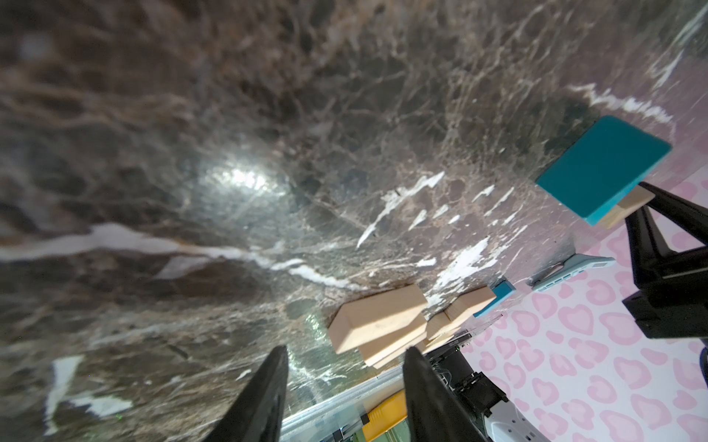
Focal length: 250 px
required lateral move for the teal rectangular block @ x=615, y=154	right
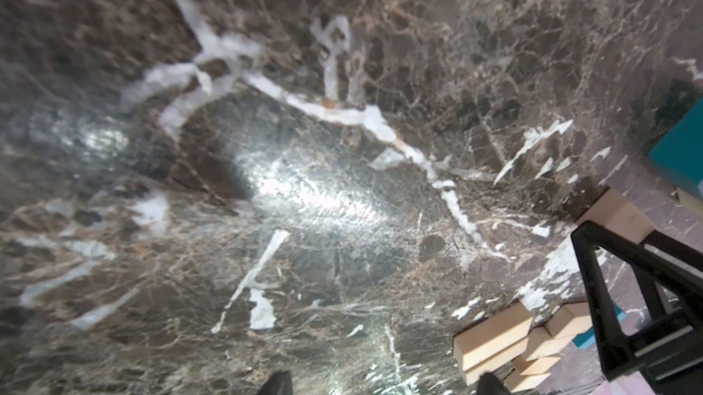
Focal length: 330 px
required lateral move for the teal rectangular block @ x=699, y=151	right
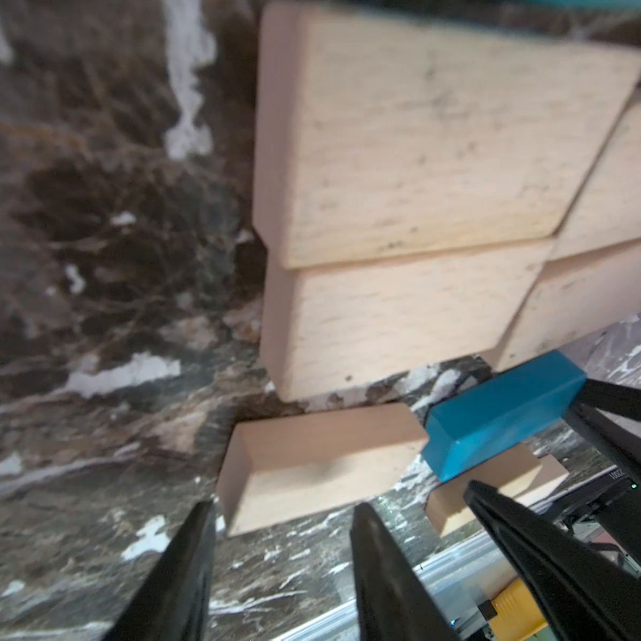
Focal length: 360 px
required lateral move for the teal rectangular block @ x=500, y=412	right
